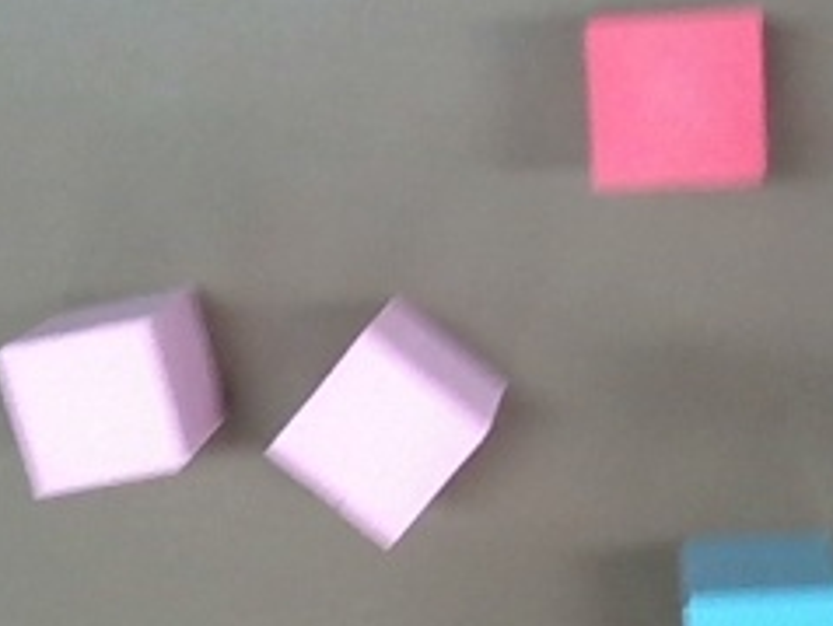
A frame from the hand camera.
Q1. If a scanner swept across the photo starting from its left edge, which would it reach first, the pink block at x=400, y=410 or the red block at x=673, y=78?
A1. The pink block.

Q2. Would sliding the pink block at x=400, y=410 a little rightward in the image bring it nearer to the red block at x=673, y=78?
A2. Yes.

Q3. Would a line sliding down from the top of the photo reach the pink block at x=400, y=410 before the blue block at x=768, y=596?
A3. Yes.

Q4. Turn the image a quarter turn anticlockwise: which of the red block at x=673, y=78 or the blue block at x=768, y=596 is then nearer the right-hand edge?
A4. The blue block.

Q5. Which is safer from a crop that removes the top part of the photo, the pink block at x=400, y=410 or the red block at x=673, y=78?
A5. The pink block.

